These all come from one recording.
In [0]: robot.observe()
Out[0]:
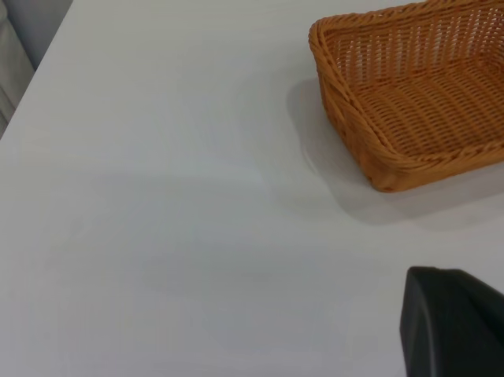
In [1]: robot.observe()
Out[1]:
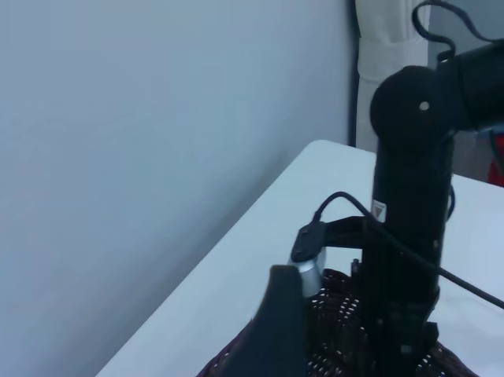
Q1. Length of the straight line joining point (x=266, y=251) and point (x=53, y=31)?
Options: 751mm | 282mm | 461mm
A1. 461mm

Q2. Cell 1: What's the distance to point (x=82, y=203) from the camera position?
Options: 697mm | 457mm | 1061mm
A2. 697mm

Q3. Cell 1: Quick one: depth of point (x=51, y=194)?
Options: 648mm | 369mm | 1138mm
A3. 648mm

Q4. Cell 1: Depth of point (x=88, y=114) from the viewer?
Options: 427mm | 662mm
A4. 662mm

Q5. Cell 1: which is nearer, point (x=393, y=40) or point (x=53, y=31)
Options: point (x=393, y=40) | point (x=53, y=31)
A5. point (x=53, y=31)

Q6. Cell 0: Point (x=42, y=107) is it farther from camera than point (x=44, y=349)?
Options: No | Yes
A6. Yes

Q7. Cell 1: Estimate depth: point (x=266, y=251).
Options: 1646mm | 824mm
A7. 824mm

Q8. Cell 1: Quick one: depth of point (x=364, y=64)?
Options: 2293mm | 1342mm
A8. 1342mm

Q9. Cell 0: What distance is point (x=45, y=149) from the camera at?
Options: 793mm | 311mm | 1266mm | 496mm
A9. 496mm

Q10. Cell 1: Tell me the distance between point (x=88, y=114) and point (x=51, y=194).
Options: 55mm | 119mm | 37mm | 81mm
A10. 119mm

